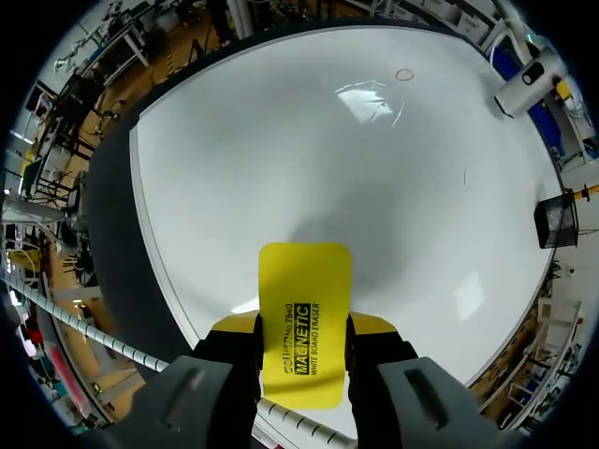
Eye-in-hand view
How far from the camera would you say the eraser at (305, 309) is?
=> 8.9 cm
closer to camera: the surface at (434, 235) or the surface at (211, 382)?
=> the surface at (211, 382)
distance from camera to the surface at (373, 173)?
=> 16.6 cm
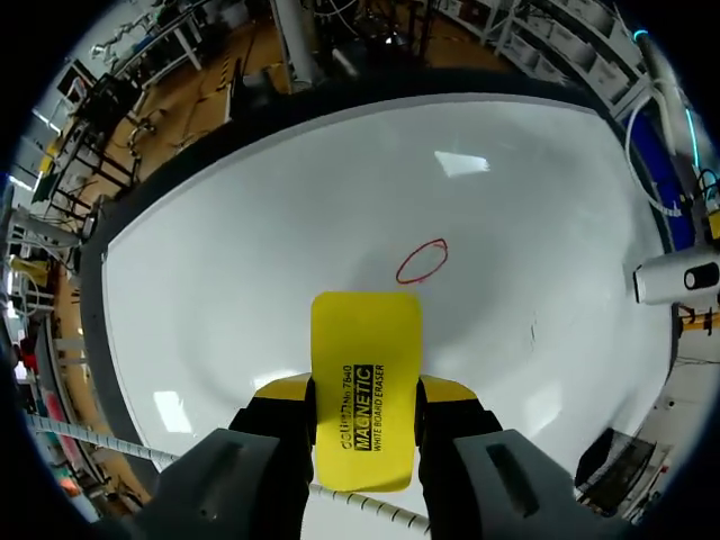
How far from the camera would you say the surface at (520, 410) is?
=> 14.3 cm
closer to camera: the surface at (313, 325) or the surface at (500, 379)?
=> the surface at (313, 325)
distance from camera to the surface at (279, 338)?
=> 15.7 cm
